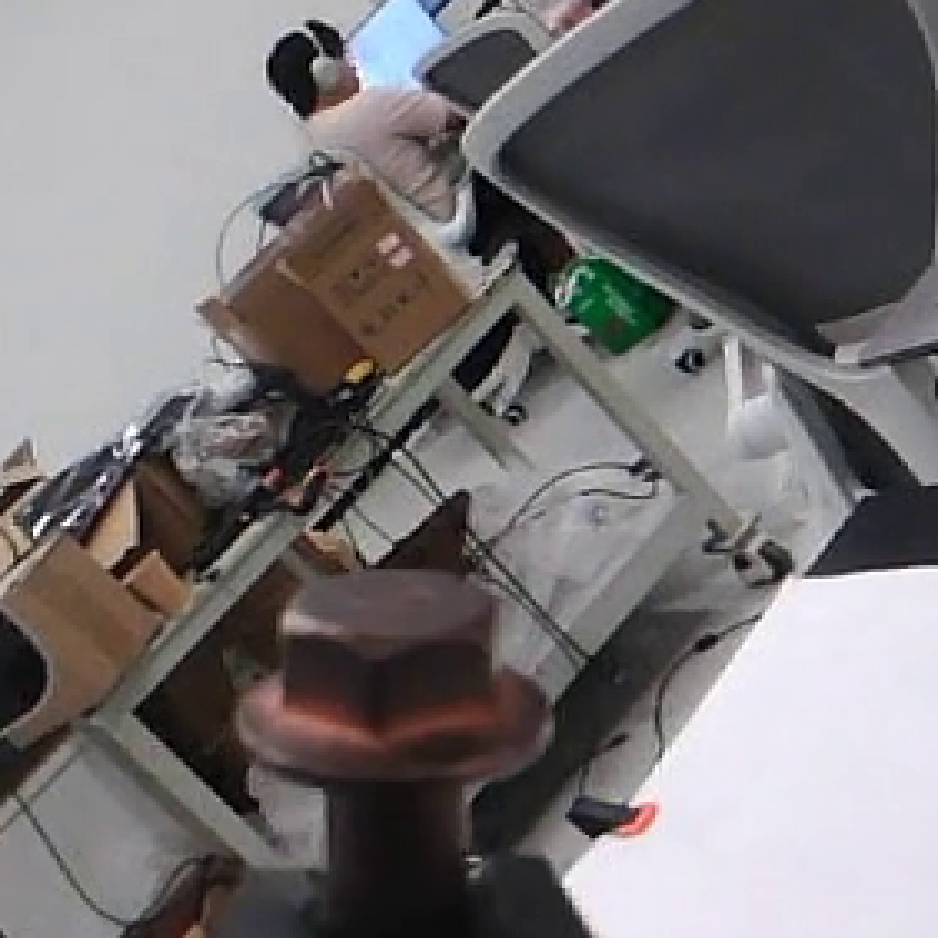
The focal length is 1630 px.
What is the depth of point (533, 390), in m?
3.747
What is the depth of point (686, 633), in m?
2.857
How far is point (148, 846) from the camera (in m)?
2.732
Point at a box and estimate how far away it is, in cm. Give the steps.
Pixel: (350, 247)
Edges: (312, 206), (432, 340)
Span in the image = √((432 - 312)² + (340 - 206)²) = 180 px
Real span ≈ 30.5 cm
Distance from the camera = focal length · real span / span in the image = 1630 · 30.5 / 180 = 276.2 cm
